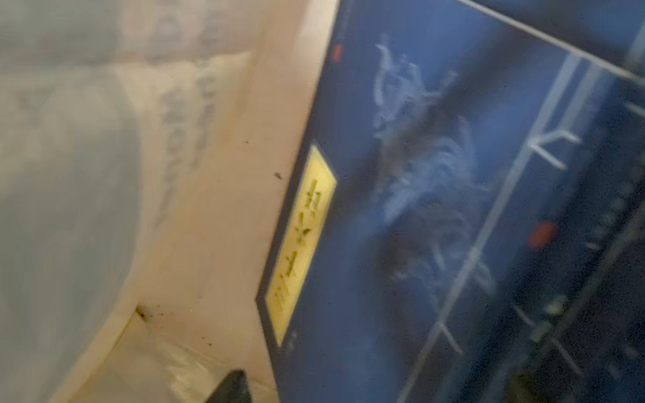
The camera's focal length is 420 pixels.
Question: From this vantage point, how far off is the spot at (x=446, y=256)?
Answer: 0.104 meters.

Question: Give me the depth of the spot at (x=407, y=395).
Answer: The spot at (x=407, y=395) sits about 0.117 meters away.

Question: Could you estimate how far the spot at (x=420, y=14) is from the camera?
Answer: It's about 0.111 meters away.

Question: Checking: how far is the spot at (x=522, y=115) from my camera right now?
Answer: Roughly 0.084 meters.

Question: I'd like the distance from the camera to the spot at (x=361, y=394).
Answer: Somewhere near 0.135 meters.

